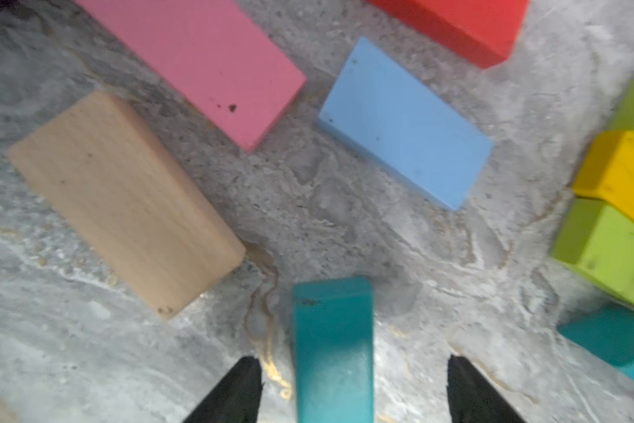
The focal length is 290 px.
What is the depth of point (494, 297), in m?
0.136
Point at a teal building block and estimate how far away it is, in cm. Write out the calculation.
Pixel: (333, 305)
Edge pixels: (295, 369), (373, 369)
Apparent size = 373 - 295 = 78 px
True size: about 2.8 cm
Distance = focal length * true size / apparent size = 290 * 2.8 / 78 = 10.4 cm
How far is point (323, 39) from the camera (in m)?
0.103
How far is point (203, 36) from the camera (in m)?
0.083
